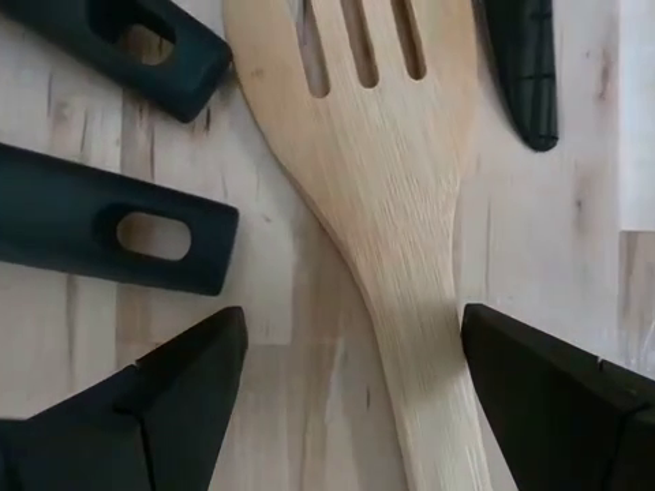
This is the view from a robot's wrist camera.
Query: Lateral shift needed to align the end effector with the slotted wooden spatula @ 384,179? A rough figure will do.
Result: 6 millimetres right
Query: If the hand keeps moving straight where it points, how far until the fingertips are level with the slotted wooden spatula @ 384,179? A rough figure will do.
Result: 12 millimetres
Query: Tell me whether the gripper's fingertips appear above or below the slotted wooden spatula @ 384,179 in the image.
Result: below
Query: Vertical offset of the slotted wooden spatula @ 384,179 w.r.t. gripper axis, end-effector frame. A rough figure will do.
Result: 32 millimetres up
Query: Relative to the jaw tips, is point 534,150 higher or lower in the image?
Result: higher
